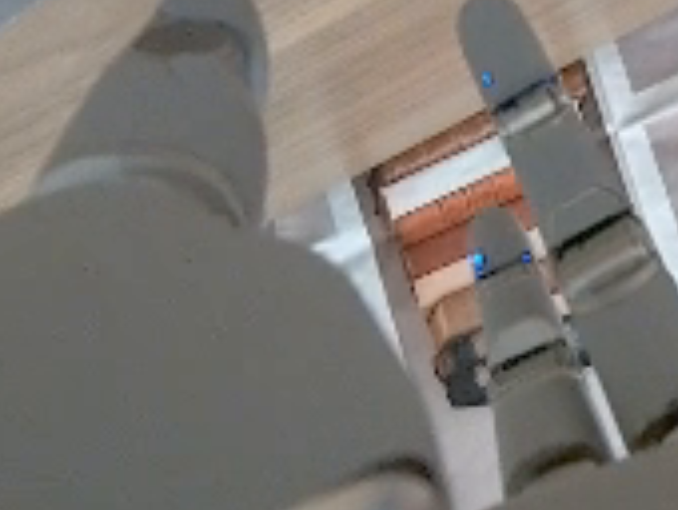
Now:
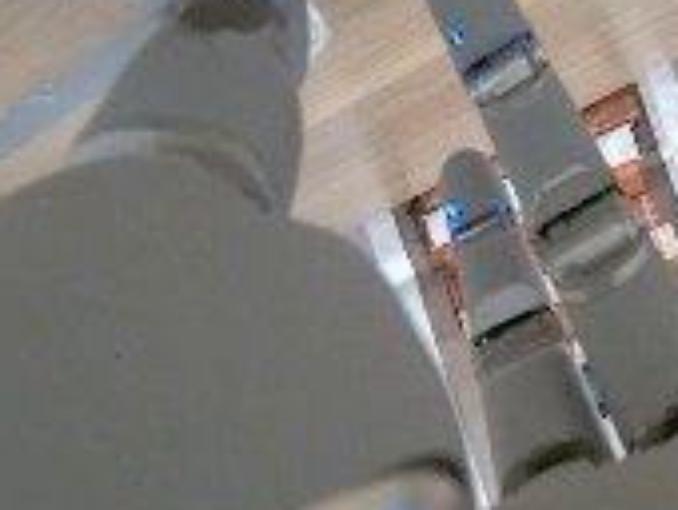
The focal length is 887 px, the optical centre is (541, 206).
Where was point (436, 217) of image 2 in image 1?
[396, 188]
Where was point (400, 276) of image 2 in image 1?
[358, 252]
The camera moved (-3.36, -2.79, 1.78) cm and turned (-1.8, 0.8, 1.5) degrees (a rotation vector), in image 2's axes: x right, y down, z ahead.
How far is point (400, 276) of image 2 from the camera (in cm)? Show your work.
Same point in image 1: (358, 252)
Lens distortion: small
Corrected for the turn = (358, 252) rotated by (1.8, -0.8, -1.5) degrees = (346, 229)
Disparity in x = 346 - 400 = -54 px
Pixels from centre = 346 - 541 = -195 px
Depth = (focal length * move right - pixels from centre * move ahead) / disparity = (887 * (-3.36) - (-195) * 1.78) / (-54) = (-2980.32 - (-347.1)) / (-54) = -2633.22 / (-54) = 48.8 cm
